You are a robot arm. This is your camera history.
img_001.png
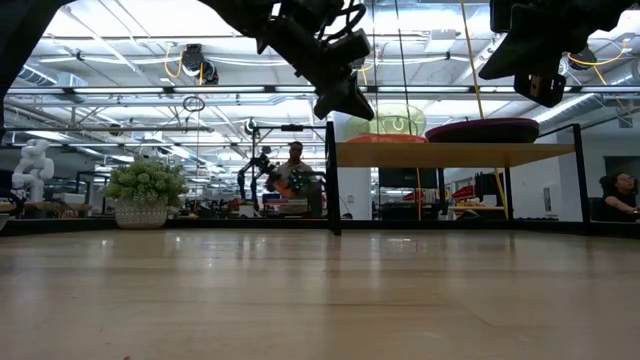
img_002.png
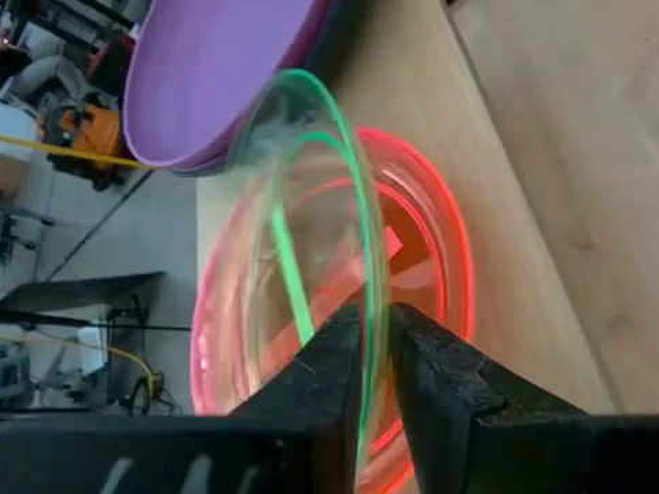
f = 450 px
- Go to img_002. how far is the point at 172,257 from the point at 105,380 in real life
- roughly 2.7 feet
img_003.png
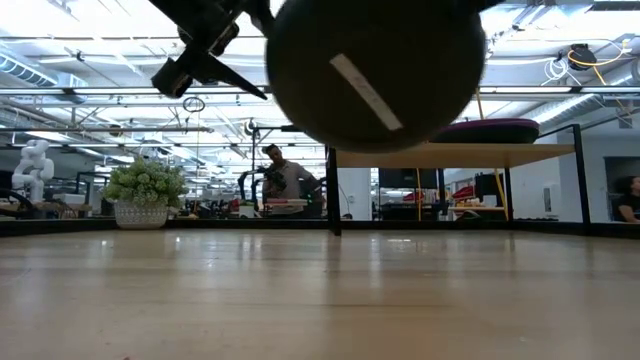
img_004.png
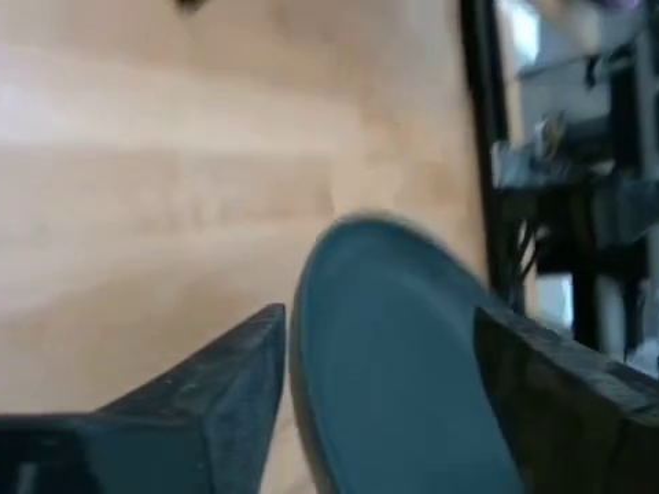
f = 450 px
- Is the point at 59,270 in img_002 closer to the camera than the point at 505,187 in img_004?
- no
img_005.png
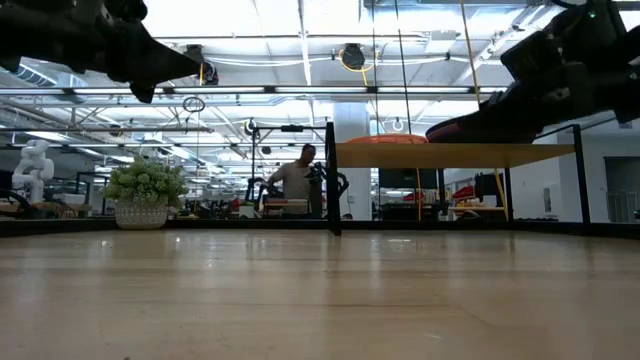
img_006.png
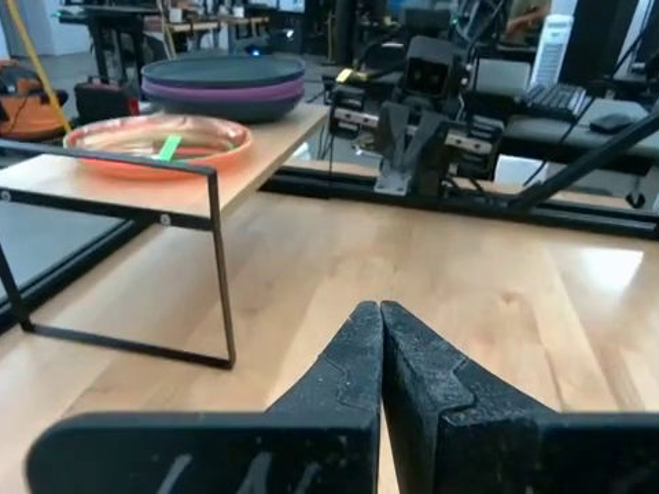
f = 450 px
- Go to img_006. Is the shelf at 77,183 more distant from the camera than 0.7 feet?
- yes
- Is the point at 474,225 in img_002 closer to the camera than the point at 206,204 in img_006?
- yes
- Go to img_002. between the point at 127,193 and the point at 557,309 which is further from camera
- the point at 127,193
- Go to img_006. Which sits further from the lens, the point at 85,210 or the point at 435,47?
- the point at 435,47
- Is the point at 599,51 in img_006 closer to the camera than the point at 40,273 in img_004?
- no
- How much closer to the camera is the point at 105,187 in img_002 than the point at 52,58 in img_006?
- 3.2 feet
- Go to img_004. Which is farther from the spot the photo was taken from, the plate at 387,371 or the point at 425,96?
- the point at 425,96
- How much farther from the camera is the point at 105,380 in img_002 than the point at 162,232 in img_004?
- 7.6 feet
